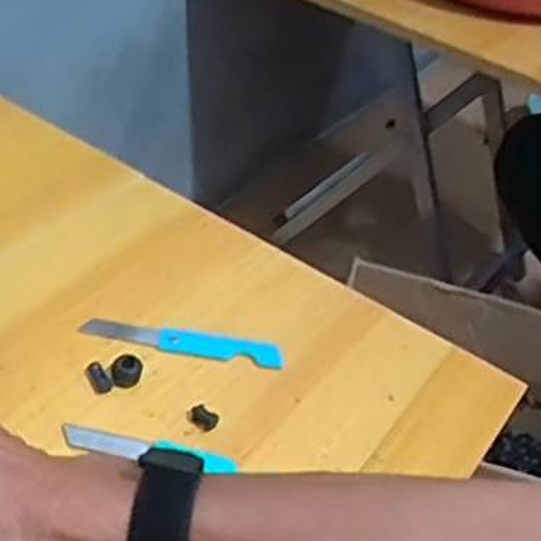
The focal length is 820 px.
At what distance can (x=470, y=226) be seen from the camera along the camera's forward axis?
5.195 feet

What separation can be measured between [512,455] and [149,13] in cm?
73.3

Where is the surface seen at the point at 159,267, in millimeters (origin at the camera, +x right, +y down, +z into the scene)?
(-72, -2, 525)

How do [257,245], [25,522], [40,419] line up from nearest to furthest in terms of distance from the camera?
[25,522] → [40,419] → [257,245]

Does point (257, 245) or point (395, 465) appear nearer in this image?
point (395, 465)

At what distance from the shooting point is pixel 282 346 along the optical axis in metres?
0.485

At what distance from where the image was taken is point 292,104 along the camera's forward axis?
149.1 centimetres

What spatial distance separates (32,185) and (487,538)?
18.24 inches

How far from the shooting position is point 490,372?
1.672ft

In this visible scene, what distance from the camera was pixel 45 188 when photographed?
61.8cm

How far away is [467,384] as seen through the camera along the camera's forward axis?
0.497m

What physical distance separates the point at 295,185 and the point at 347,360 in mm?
1089

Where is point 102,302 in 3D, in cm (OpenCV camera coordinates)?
(-10.3, 2.0, 49.6)

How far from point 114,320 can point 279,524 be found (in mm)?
238

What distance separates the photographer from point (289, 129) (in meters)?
1.505

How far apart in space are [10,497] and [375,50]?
4.041 feet

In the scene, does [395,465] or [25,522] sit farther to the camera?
[395,465]

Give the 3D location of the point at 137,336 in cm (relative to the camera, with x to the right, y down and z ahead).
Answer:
(-7.8, 3.9, 47.2)

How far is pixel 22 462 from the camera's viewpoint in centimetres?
29.3

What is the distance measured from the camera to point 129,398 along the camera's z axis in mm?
436

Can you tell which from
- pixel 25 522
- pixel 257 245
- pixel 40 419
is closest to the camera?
pixel 25 522

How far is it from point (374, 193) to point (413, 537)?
1.182 m
